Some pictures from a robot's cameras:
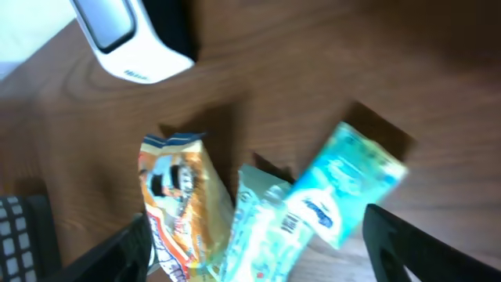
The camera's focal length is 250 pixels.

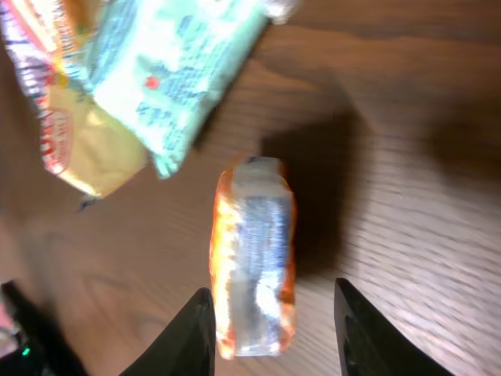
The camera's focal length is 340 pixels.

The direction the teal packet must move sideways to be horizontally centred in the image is right.
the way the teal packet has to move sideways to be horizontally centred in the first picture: left.
